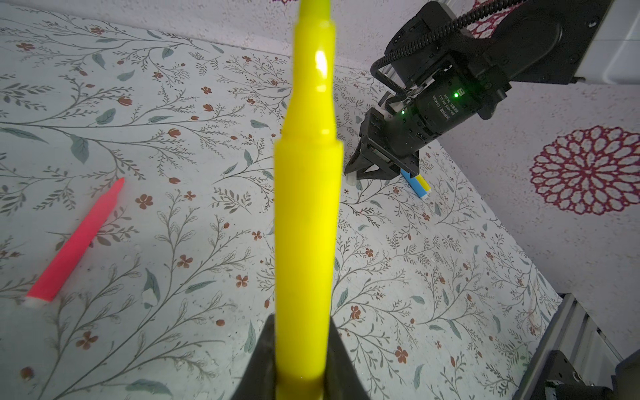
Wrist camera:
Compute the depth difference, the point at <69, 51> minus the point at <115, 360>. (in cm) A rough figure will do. Around 13 cm.
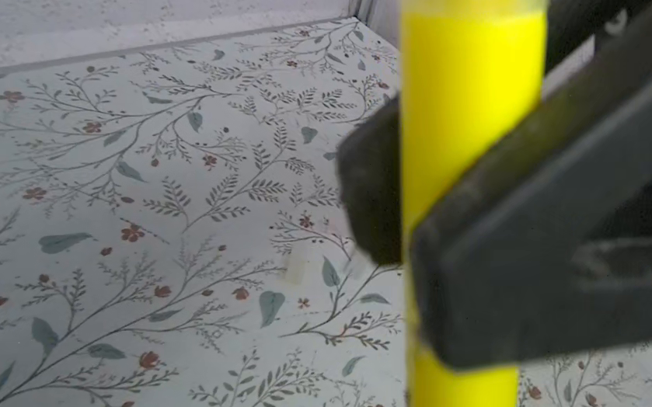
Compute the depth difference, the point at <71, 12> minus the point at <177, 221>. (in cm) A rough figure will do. Around 14 cm.
